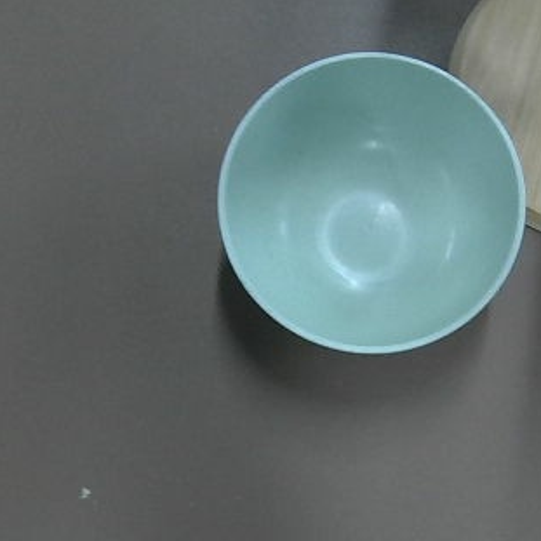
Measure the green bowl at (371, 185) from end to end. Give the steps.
Real span ≈ 13.3 cm
Opposite edges: (220, 202), (524, 202)
Span in pixels = 524 - 220 = 304 px
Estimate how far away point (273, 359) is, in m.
0.401
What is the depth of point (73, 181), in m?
0.402
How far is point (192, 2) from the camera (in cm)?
41.1
